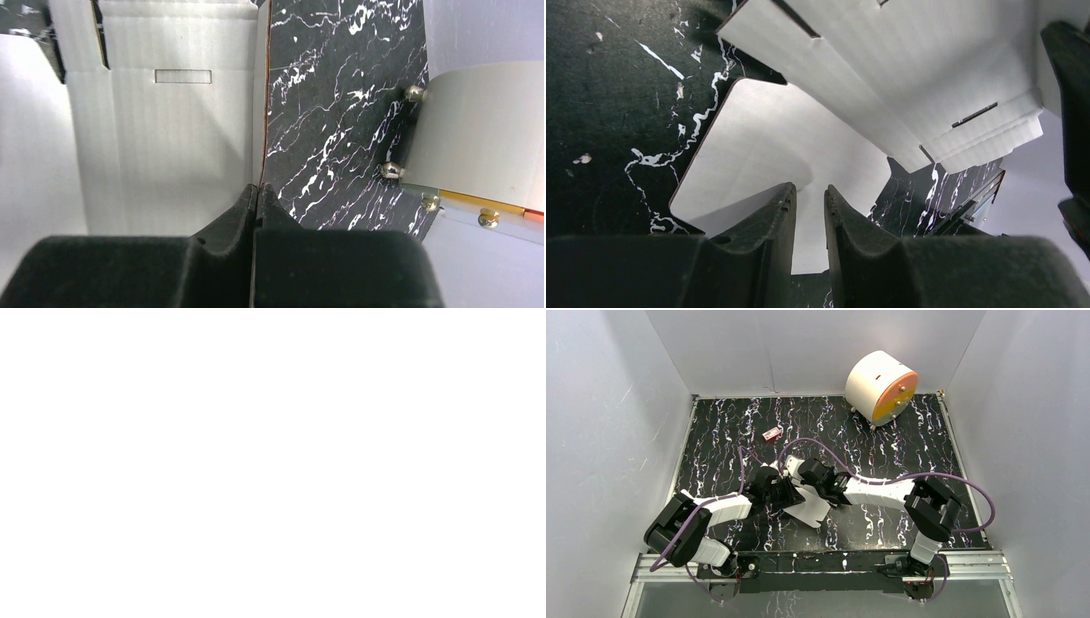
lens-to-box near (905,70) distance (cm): 13.4
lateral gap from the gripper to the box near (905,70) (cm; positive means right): 4.7
